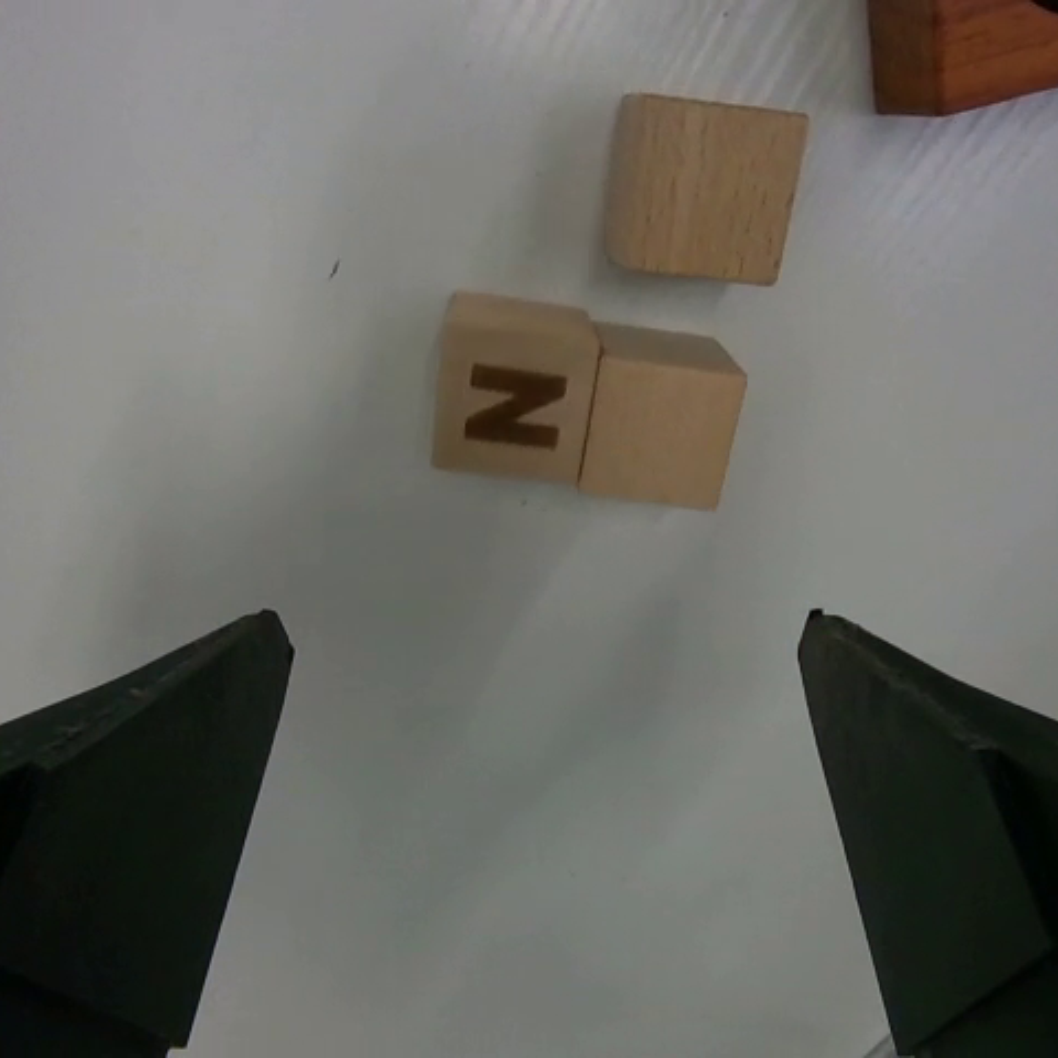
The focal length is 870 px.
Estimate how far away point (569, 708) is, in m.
0.235
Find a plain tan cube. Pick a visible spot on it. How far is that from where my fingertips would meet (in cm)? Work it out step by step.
Where the fingertips would meet: pixel (540, 638), depth ≈ 14.9 cm
Plain tan cube: pixel (706, 175), depth ≈ 15.0 cm
Ahead = object depth - fingertip depth = 15.0 - 14.9 = 0.1 cm
Right of the fingertips ≈ 2.9 cm
Down from the fingertips ≈ -8.0 cm
Total distance = √(ahead² + right² + down²) = √(0.1² + 2.9² + (-8.0)²) = 8.5 cm
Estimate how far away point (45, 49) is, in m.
0.159
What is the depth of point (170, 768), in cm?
10.9
